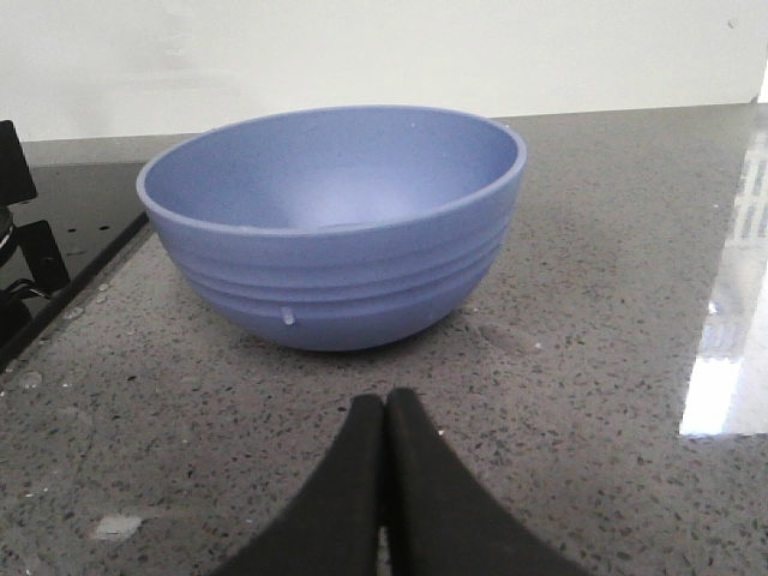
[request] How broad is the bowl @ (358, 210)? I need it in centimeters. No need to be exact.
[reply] 12 centimeters
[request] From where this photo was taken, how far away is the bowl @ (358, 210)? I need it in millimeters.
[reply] 310 millimeters
